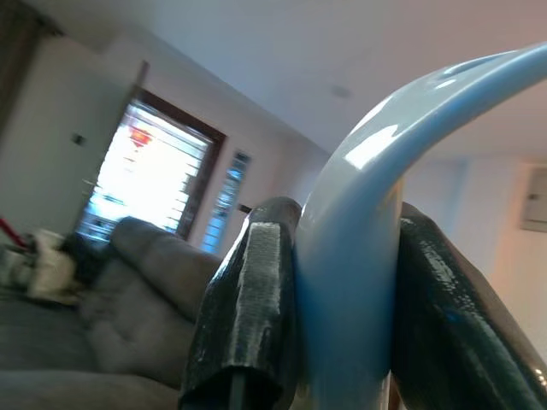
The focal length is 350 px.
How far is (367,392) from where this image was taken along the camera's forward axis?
0.227 feet

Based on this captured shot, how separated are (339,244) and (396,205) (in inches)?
0.48

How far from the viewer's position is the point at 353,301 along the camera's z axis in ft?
0.21

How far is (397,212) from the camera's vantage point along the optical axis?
0.06 metres

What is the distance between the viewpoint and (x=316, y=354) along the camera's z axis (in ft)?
0.22

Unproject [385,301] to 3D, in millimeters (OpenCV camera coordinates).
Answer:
(21, 19, 64)

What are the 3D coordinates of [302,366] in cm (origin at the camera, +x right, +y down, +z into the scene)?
(0.6, 3.2, 6.7)

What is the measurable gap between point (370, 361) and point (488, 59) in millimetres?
62

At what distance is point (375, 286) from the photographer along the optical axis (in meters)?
0.06

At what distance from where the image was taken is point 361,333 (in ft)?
0.21

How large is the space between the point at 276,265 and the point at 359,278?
0.050ft

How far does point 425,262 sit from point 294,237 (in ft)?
0.08

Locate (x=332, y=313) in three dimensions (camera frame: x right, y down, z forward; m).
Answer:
(0.011, 0.021, 0.064)

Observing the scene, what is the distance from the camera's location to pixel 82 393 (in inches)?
33.12

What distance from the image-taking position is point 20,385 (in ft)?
2.72

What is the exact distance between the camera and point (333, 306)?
64mm
